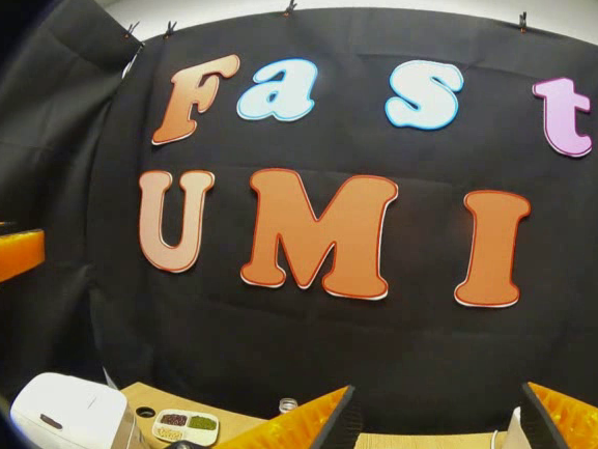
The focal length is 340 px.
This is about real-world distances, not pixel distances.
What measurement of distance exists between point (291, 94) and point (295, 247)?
0.450 meters

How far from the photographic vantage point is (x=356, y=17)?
853 mm

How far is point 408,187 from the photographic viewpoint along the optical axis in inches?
29.19

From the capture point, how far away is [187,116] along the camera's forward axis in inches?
36.11

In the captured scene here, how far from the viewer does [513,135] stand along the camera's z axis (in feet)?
2.246

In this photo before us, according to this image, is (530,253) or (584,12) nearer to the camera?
(530,253)

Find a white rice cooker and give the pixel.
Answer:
[68, 421]

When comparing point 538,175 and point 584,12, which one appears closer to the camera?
point 538,175

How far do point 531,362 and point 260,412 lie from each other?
2.392ft

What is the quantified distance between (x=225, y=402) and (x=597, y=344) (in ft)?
3.376

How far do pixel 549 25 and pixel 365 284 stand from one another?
4.230ft

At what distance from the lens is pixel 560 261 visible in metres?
0.608

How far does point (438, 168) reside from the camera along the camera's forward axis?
728mm

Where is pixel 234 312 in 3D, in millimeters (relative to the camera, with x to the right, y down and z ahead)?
(-176, 240, 817)

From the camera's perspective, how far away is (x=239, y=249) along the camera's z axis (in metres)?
0.827

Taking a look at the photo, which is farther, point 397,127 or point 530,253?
point 397,127

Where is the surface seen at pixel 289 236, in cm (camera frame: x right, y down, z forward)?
(-2.3, 3.3, 80.1)

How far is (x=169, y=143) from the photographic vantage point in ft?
3.045
